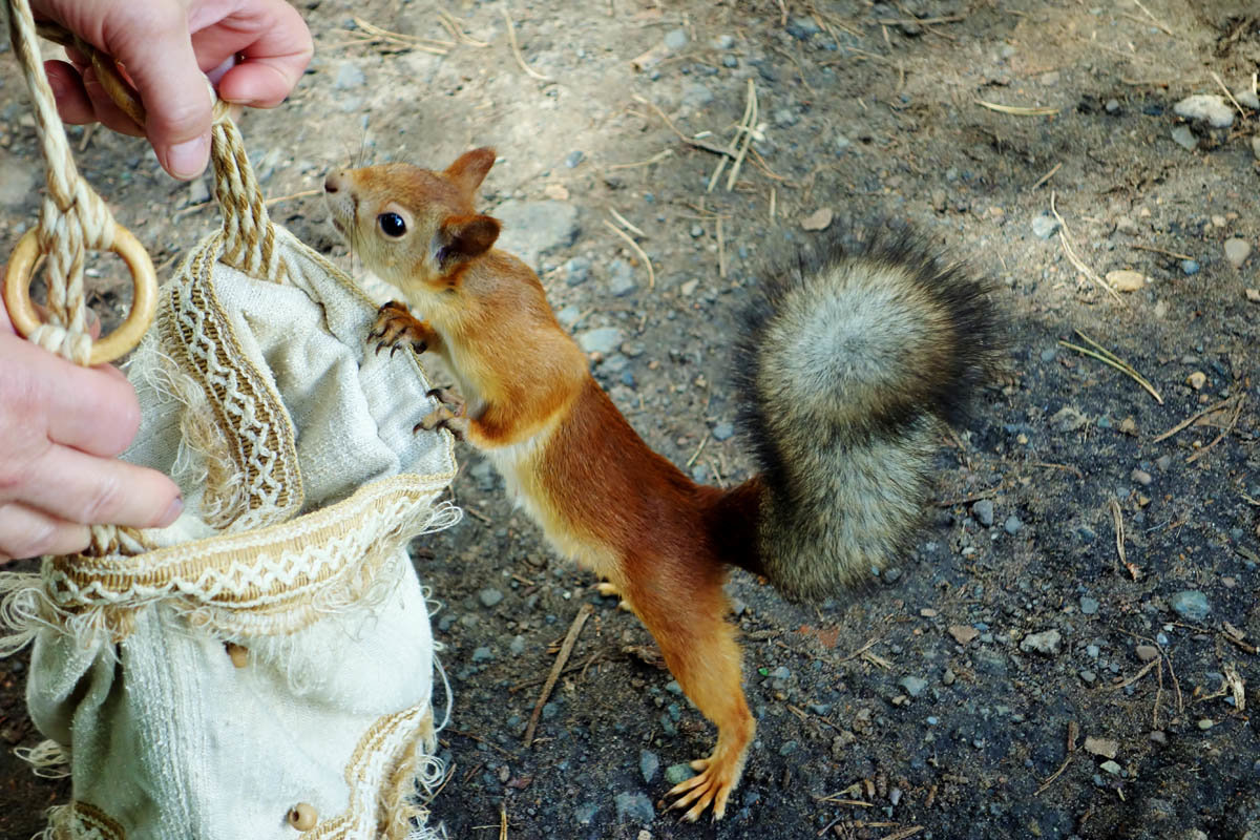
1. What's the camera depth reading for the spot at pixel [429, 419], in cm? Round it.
41 cm
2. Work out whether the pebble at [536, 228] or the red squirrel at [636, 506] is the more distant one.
The pebble
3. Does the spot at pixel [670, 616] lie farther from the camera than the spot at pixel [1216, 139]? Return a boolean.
False
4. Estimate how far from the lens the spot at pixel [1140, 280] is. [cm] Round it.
60 cm
